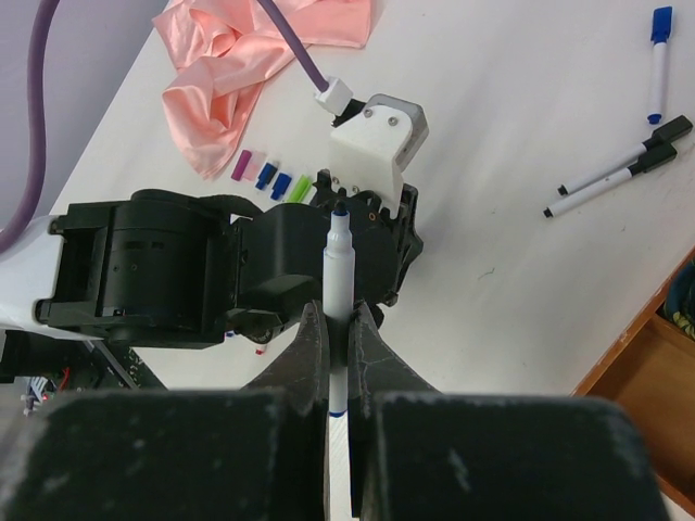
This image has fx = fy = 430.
Query: Tell me how far it is between the point at (516, 244) and the point at (124, 179). Answer in millimetres. Tell me briefly.
Result: It comes to 610 mm.
Query: The point at (124, 179): more than 400 mm from the lens or not? Yes or no?
Result: yes
Query: How far away from the viewer does the point at (189, 378) sit, in millimetres? Tell me briefly.
Result: About 512 mm.
Query: Depth of the point at (516, 244) from the viewer, in millimetres? Tell me briefly.
Result: The camera is 376 mm from the point at (516, 244).
Query: Is the point at (557, 307) more in the foreground than the point at (340, 457)? Yes or no?
Result: no
Query: I need to know if the point at (199, 306) is closer than 100 mm to the camera. Yes or no?
Result: no
Query: What's the depth to the point at (81, 65), in millimetres? Tell me briefly.
Result: The camera is 740 mm from the point at (81, 65).
